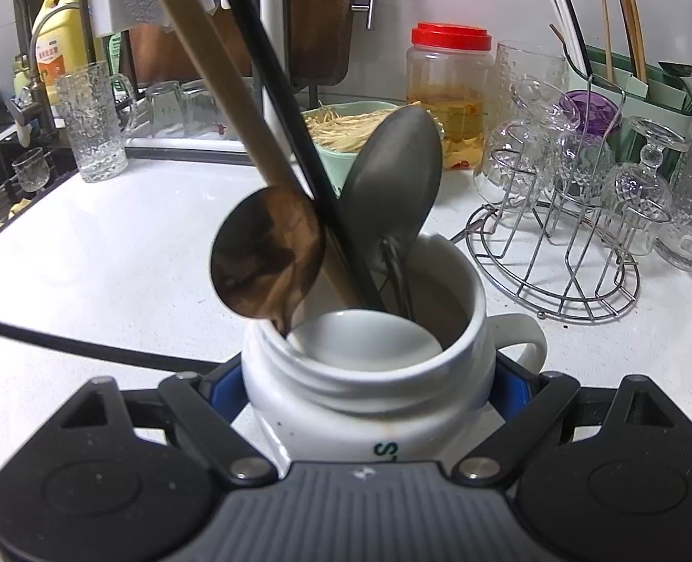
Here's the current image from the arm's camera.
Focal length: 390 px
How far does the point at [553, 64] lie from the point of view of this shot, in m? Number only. 0.31
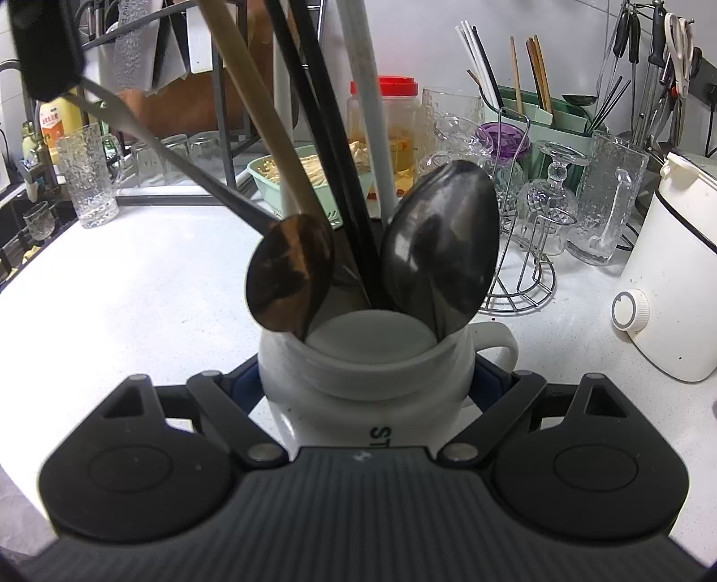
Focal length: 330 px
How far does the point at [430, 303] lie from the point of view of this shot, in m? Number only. 0.08
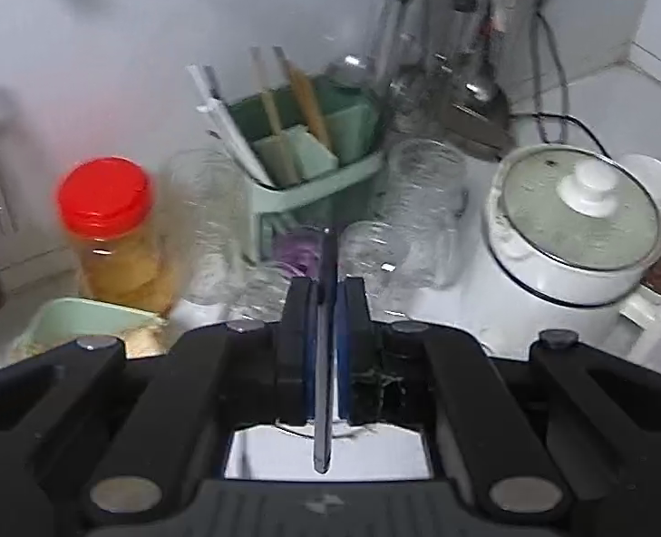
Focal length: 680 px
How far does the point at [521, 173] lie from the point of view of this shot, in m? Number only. 0.63
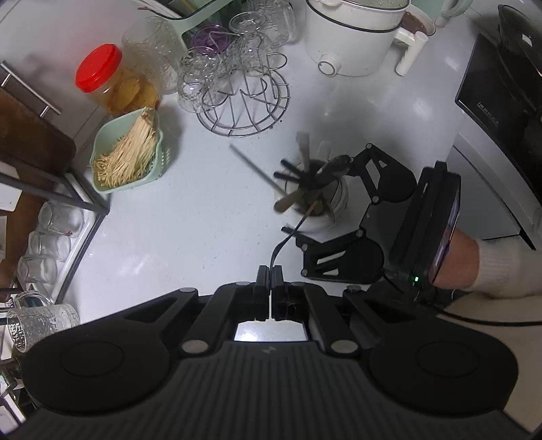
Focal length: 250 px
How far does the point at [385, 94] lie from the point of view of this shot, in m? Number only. 0.42
